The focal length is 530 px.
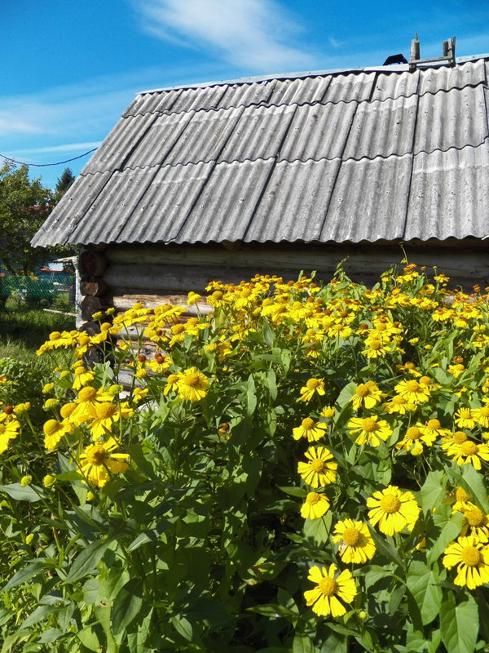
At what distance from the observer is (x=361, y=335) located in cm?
239

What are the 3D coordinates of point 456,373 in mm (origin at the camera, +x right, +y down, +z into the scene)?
(798, 176, 1985)

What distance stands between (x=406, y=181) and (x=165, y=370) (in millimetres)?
3503

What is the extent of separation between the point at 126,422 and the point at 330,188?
378 cm

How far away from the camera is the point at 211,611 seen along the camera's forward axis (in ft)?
4.27

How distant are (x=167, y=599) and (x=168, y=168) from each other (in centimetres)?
536

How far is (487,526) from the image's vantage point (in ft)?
3.79

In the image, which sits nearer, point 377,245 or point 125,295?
point 377,245

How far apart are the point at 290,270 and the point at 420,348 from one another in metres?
2.41

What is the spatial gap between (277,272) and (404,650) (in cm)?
393

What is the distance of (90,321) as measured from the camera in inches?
223

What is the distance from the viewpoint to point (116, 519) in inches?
49.3

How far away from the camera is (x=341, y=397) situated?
1735 mm

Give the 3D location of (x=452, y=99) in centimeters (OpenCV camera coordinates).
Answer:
(216, -235, 549)

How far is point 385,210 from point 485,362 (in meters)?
2.71

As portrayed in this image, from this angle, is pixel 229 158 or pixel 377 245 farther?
pixel 229 158

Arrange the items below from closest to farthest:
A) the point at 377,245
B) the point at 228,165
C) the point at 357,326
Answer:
the point at 357,326
the point at 377,245
the point at 228,165

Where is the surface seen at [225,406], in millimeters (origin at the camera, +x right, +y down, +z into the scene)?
(-64, 265, 1758)

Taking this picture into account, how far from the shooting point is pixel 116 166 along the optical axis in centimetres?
637

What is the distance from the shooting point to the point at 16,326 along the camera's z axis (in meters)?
14.1

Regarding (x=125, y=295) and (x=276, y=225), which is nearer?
(x=276, y=225)

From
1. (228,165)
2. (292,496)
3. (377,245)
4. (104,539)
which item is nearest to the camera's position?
(104,539)

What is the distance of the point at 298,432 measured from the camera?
5.16 feet
